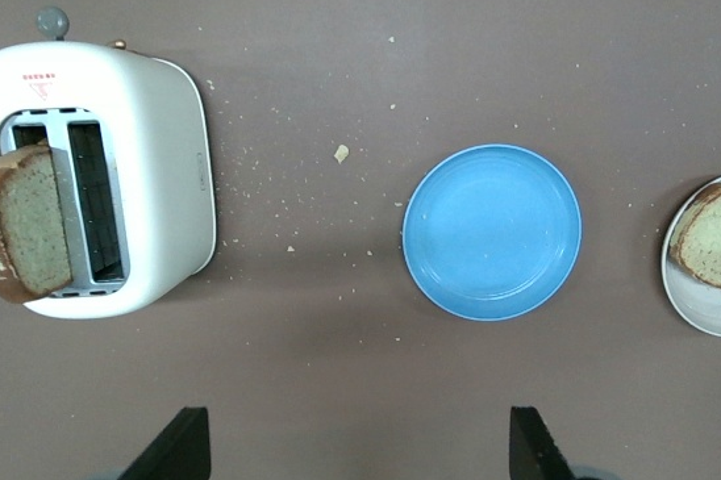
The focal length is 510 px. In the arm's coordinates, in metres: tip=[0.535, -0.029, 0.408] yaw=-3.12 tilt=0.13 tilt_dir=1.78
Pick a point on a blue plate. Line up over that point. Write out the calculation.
Blue plate: pixel (492, 225)
Going straight down, the gripper lands at: (375, 202)
Offset right in the image ≈ 0.132 m
Offset up in the image ≈ -0.030 m
Image right, in the arm's axes = (cos(yaw), sin(yaw)) = (cos(-3.12), sin(-3.12)) = (-1.000, -0.022)
Image up, in the arm's axes = (-sin(yaw), cos(yaw)) = (0.022, -1.000)
Move = offset right × image right + offset up × image up = 0.132 × (-1.000, -0.022) + (-0.030) × (0.022, -1.000) = (-0.133, 0.027) m
New position = tip + move = (0.535, -0.029) + (-0.133, 0.027) = (0.402, -0.002) m
Length of the move = √((-0.133)² + 0.027²) = 0.136 m
Lined up to begin with (within 0.02 m)? 0.136 ≥ 0.02, so no
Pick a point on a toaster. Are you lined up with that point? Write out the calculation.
Toaster: pixel (119, 115)
Going straight down, the gripper lands at: (375, 202)
Offset right in the image ≈ -0.195 m
Offset up in the image ≈ 0.099 m
Image right, in the arm's axes = (cos(yaw), sin(yaw)) = (cos(-3.12), sin(-3.12)) = (-1.000, -0.022)
Image up, in the arm's axes = (-sin(yaw), cos(yaw)) = (0.022, -1.000)
Move = offset right × image right + offset up × image up = -0.195 × (-1.000, -0.022) + 0.099 × (0.022, -1.000) = (0.197, -0.095) m
New position = tip + move = (0.535, -0.029) + (0.197, -0.095) = (0.732, -0.124) m
Length of the move = √(0.197² + (-0.095)²) = 0.219 m
Lined up (within 0.02 m)? 0.219 ≥ 0.02, so no
